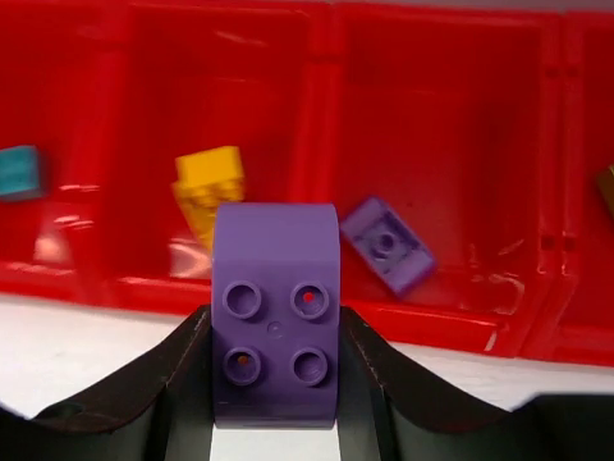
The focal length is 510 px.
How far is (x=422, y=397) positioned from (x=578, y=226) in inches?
7.89

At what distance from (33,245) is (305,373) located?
0.930 ft

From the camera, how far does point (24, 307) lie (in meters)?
0.327

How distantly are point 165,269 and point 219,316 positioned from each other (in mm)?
217

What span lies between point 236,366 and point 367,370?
40 mm

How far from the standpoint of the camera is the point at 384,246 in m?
0.306

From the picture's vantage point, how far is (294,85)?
343mm

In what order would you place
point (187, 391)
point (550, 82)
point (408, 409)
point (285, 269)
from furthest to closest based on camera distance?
point (550, 82), point (285, 269), point (187, 391), point (408, 409)

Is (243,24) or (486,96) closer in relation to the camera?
(243,24)

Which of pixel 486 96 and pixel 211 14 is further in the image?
pixel 486 96

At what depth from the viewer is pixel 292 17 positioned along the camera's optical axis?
281 millimetres

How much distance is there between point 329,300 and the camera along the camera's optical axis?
12.2cm

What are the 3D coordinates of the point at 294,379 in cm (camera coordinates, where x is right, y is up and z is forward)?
(-0.3, -3.6, 12.1)

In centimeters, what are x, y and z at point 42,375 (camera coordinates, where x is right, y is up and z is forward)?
(-17.4, -9.6, 31.7)

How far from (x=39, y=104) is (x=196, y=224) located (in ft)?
0.527

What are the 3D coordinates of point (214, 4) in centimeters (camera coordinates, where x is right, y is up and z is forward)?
(-5.2, 12.7, 28.3)

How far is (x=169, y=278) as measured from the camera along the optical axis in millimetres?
284

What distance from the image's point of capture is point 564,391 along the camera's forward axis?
305 mm

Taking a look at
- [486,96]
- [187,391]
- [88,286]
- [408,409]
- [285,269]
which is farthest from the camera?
[486,96]

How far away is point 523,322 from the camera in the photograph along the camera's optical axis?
0.861 ft

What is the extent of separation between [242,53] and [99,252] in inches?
5.93

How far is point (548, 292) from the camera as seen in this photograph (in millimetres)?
247

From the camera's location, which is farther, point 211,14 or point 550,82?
point 211,14
